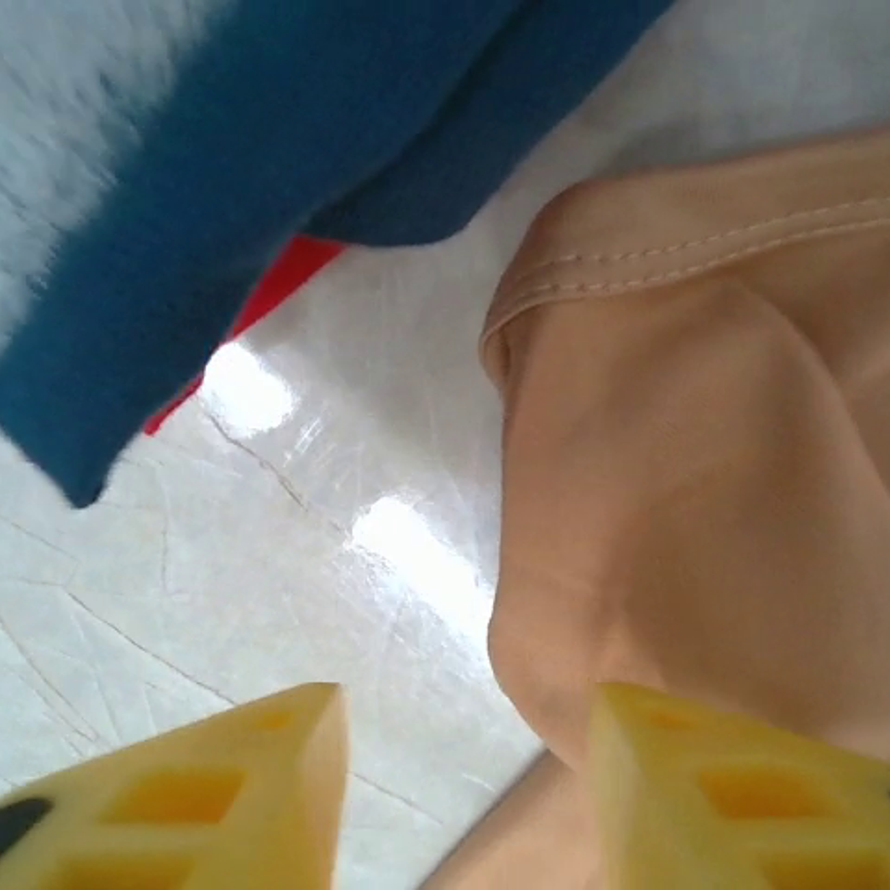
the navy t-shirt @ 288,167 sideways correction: Left: 14 millimeters
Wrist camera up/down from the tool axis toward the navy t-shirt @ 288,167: Up
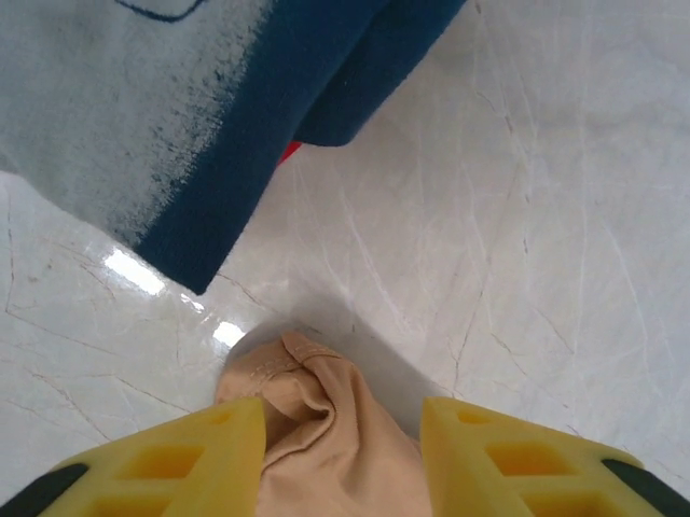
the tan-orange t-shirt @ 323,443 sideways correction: Left: 5 millimeters
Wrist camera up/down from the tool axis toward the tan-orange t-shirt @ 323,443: Down
